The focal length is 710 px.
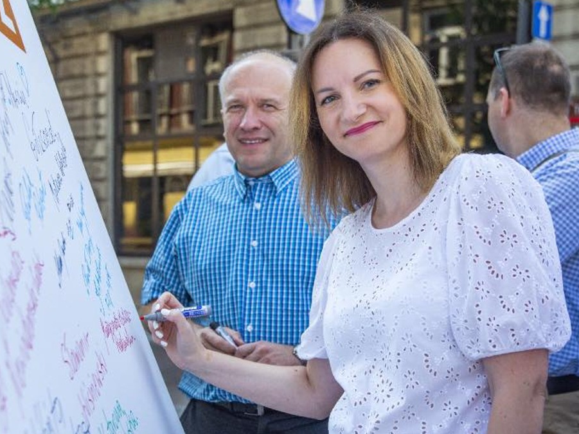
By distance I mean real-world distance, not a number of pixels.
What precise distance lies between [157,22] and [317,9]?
7597 millimetres

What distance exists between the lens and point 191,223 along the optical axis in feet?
7.42

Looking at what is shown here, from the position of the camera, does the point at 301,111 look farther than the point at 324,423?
No

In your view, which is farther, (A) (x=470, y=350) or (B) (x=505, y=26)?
(B) (x=505, y=26)

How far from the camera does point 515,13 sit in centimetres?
886

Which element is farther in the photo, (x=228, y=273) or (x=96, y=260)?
(x=228, y=273)

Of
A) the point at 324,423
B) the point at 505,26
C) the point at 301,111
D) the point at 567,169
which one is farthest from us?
the point at 505,26

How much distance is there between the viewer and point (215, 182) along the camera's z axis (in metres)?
2.39

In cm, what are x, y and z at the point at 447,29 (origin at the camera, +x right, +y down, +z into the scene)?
(205, -244, 936)

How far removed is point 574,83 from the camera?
8166 mm

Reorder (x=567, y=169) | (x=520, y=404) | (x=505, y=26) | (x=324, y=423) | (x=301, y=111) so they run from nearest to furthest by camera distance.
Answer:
(x=520, y=404) → (x=301, y=111) → (x=324, y=423) → (x=567, y=169) → (x=505, y=26)

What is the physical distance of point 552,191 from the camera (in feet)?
7.50

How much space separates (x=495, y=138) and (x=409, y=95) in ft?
4.42

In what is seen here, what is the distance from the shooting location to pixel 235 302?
6.84 feet

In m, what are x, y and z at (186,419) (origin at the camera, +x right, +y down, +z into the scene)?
(-0.31, 0.61, 2.15)

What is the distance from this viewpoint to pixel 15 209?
1008 mm

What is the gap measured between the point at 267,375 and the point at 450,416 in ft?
1.82

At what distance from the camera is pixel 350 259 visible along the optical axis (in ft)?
5.11

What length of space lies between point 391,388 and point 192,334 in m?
0.54

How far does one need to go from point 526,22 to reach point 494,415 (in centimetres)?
569

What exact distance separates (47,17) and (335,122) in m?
12.7

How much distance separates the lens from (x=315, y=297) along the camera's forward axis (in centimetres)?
169

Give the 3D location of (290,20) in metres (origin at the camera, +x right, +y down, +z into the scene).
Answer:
(0.00, -1.25, 4.53)
